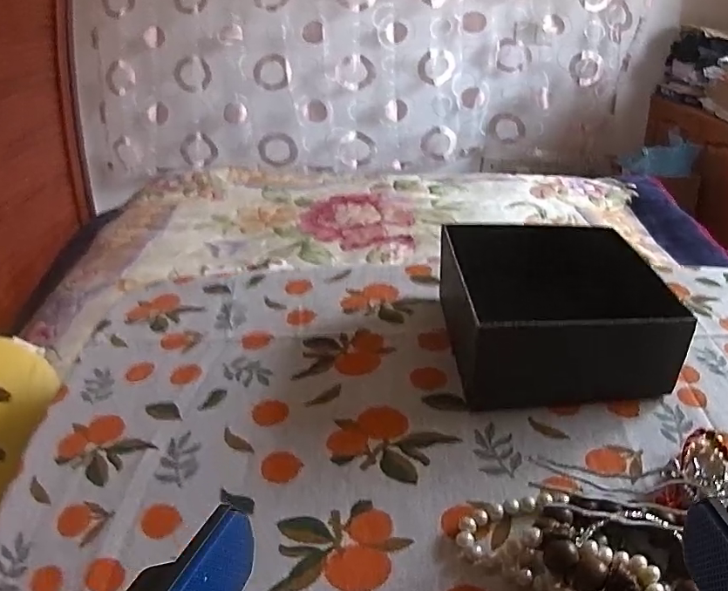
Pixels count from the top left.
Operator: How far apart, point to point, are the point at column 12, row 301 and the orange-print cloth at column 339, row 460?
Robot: 3 feet
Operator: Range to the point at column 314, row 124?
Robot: 7 feet
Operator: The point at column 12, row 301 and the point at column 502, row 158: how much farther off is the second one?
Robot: 4 feet
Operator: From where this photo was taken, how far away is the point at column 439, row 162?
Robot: 7 feet
